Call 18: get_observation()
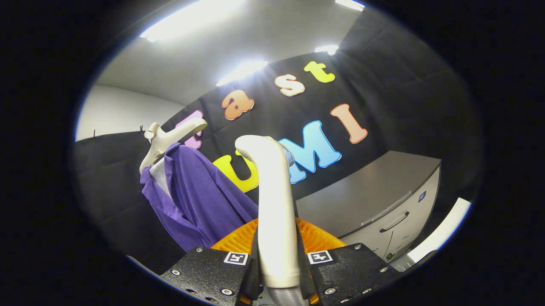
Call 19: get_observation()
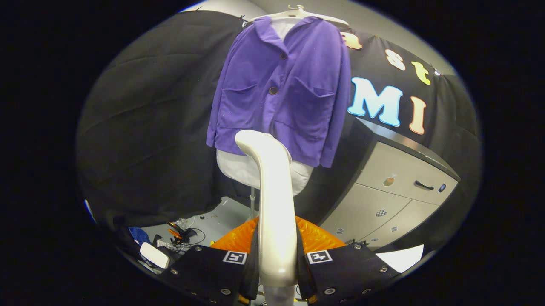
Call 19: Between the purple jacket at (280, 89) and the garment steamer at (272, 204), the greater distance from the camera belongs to the purple jacket.
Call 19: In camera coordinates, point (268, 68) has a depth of 26.4 centimeters.
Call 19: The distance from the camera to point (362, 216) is 36.9 centimeters.
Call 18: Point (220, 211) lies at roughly 31.4 centimeters from the camera.
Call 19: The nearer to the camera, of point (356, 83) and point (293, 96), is point (293, 96).
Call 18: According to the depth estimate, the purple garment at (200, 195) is 31.0 centimeters from the camera.
